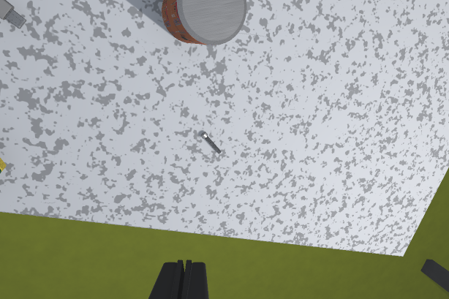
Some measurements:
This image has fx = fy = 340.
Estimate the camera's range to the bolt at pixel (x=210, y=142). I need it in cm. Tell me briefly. Looks like 47.5 cm.
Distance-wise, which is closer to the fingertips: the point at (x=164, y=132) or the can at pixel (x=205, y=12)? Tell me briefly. Nearer: the can at pixel (x=205, y=12)
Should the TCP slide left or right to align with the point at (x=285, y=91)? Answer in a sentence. Pretty sure it's right.
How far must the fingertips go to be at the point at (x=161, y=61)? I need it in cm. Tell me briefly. About 36.9 cm.
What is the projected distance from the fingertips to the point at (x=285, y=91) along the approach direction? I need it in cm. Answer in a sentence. That'd be 39.4 cm.
